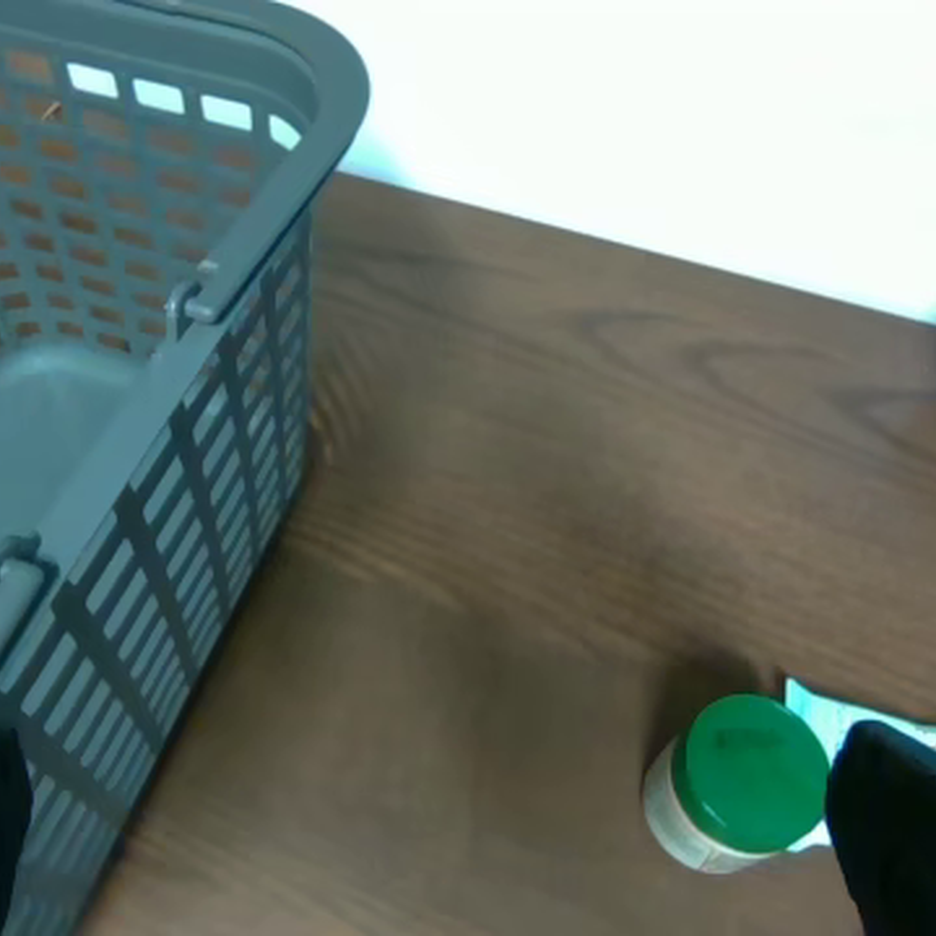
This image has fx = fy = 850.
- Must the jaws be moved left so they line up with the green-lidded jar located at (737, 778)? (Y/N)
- N
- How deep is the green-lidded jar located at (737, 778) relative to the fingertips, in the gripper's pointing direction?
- 0.205 m
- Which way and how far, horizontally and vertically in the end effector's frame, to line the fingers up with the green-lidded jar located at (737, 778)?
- 0.140 m right and 0.217 m down
